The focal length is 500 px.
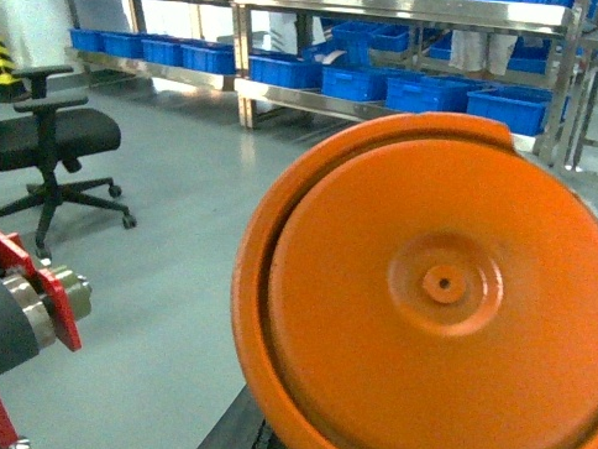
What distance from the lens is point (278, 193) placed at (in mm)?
68

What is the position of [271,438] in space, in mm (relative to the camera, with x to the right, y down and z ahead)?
(-4, 30, 70)

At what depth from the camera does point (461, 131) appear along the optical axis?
65 millimetres

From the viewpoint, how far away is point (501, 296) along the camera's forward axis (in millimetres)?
64

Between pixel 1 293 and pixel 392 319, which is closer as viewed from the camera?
pixel 392 319

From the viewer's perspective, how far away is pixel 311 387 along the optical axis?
0.212 feet

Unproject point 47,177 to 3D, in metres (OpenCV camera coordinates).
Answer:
(-1.009, -0.186, 2.090)

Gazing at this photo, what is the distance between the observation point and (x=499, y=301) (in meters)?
0.06

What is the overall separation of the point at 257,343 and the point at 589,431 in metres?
0.04

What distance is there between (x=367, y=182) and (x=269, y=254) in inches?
0.63

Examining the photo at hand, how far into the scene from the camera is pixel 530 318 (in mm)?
63

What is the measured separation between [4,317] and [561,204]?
55.1 centimetres

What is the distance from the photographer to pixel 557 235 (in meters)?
0.06

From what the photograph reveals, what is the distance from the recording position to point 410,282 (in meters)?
0.07

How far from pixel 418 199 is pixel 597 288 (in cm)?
2.7

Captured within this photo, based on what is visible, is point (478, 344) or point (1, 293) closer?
point (478, 344)

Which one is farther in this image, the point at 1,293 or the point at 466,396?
the point at 1,293

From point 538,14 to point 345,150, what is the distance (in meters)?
2.33

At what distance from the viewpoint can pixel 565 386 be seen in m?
0.06

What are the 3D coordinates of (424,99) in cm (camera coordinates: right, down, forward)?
(63.8, -63.3, 250.5)

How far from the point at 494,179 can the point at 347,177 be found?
19mm
